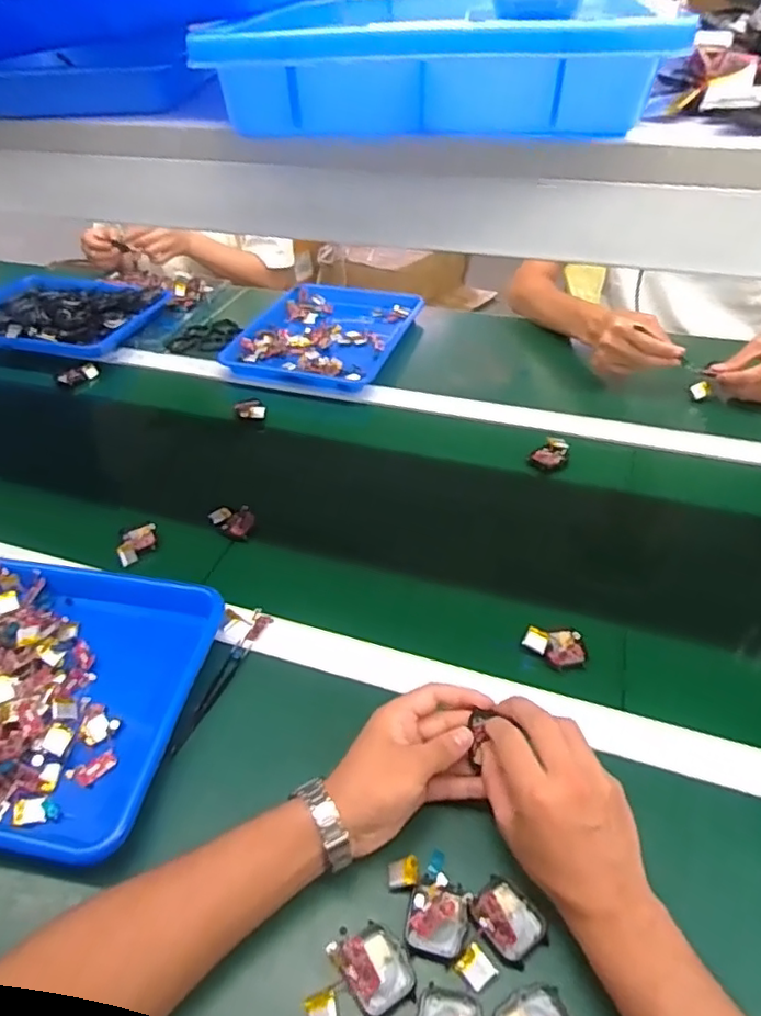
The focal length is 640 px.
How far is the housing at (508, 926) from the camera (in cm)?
42.1
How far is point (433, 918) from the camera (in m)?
0.423
